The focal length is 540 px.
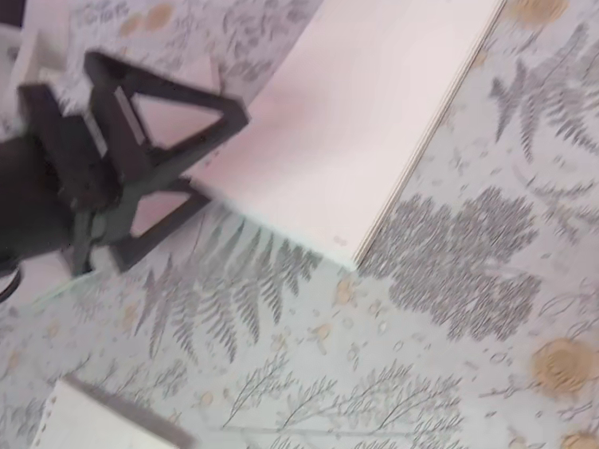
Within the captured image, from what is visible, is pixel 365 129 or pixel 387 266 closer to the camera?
pixel 387 266

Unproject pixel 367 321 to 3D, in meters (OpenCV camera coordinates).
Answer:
(0.042, 0.055, 0.321)

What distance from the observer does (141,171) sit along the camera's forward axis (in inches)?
11.92

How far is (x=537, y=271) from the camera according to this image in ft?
0.89

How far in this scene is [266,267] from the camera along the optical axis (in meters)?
0.39

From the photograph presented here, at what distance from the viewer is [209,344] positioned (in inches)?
15.13

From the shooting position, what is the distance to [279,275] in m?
0.38

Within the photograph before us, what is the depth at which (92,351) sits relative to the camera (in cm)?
44.8

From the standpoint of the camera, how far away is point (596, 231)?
264 mm

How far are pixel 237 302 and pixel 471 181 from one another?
17.7 centimetres

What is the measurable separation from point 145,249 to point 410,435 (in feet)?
0.72

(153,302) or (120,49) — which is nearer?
(153,302)

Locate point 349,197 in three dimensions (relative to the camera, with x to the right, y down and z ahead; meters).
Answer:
(0.037, -0.017, 0.375)

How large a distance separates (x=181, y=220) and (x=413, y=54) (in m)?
0.20

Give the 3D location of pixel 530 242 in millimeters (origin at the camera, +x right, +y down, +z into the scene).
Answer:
(130, 8, 283)

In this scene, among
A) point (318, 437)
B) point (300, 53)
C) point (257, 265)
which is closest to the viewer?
point (318, 437)

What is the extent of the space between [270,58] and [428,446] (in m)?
0.34

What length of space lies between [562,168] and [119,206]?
0.24 m

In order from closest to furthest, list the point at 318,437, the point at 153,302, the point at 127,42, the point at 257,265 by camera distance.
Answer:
the point at 318,437 → the point at 257,265 → the point at 153,302 → the point at 127,42

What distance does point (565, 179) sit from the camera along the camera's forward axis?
0.29 meters

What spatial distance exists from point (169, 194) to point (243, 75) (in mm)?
144

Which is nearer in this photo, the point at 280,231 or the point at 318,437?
the point at 318,437

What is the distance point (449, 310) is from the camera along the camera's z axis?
0.29m
